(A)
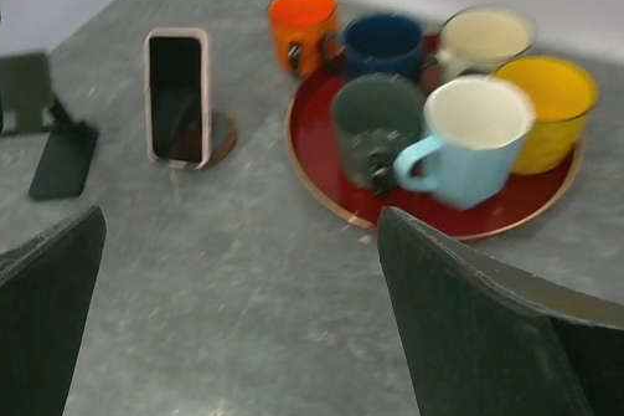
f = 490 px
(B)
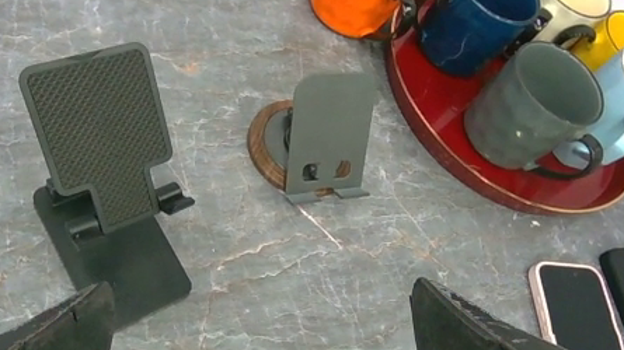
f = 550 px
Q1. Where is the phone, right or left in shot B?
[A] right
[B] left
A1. [A]

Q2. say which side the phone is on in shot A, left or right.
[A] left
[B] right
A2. [A]

